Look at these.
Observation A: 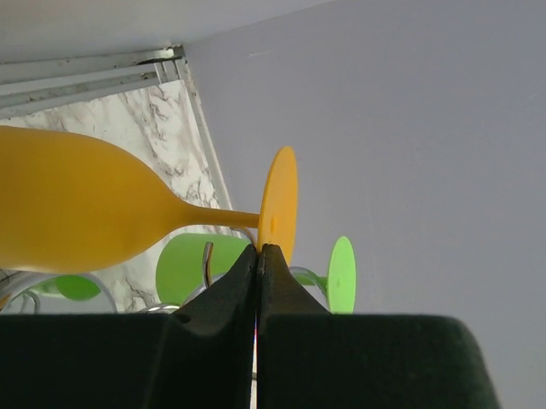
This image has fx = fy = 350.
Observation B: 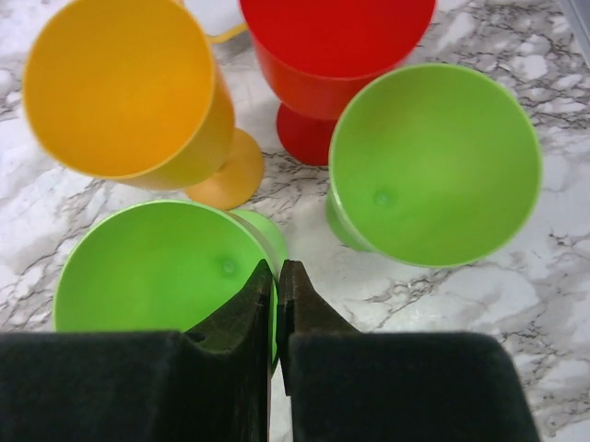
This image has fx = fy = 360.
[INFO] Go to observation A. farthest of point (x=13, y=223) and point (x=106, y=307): point (x=106, y=307)
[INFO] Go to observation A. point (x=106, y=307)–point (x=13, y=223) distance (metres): 0.242
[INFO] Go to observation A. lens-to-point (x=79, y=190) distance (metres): 0.160
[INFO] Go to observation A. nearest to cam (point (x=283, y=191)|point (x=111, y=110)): point (x=283, y=191)
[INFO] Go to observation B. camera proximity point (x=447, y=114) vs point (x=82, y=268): point (x=82, y=268)
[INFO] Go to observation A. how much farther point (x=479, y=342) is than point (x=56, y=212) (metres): 0.410
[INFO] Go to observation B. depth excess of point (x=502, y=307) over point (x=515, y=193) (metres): 0.149
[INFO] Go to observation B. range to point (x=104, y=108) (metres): 0.187
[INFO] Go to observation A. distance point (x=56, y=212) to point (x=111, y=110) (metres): 0.284
